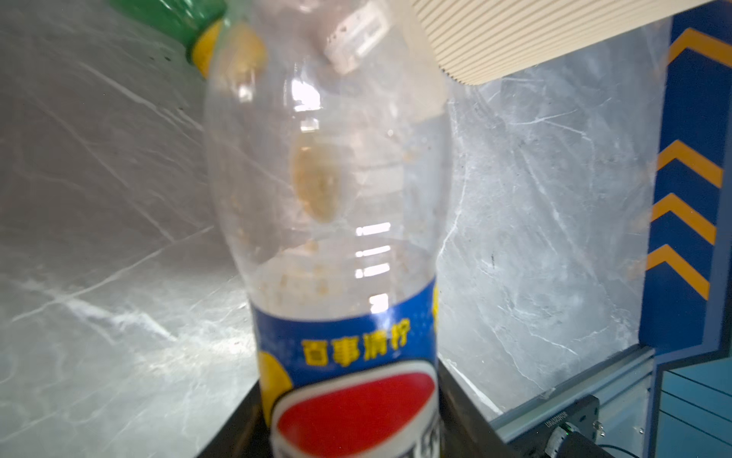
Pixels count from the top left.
In this image, the depth of pixel <493, 122> is roughly 0.24 meters.
Seen from the camera, pixel <107, 367> lies at a depth of 0.13 meters.
In camera coordinates, pixel <153, 169> has a depth of 0.14 meters.
The Euclidean distance from pixel <153, 169> to pixel <625, 305> measures 0.60 meters.
A string stretched from pixel <493, 122> to pixel <559, 429> would measure 0.36 meters.
As far as I can tell, pixel <625, 305> is 0.40 meters from the camera.
The camera is separated from pixel <136, 118> by 0.13 meters.
From the viewpoint of this photo, pixel <196, 264> is 0.15 meters away.
